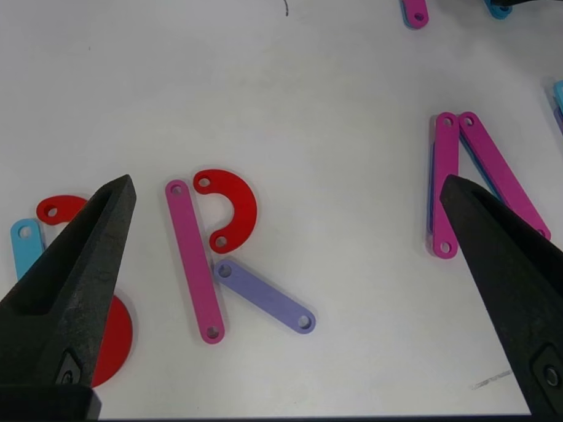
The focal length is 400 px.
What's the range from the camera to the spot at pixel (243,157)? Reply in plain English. Somewhere near 33.4 cm.
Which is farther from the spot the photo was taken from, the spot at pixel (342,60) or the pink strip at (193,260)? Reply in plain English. The spot at pixel (342,60) is further away.
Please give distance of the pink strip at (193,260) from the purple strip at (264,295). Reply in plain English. About 6.0 cm, straight-line.
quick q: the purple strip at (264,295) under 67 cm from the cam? yes
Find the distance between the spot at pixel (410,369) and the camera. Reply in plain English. Depth: 30.7 cm.
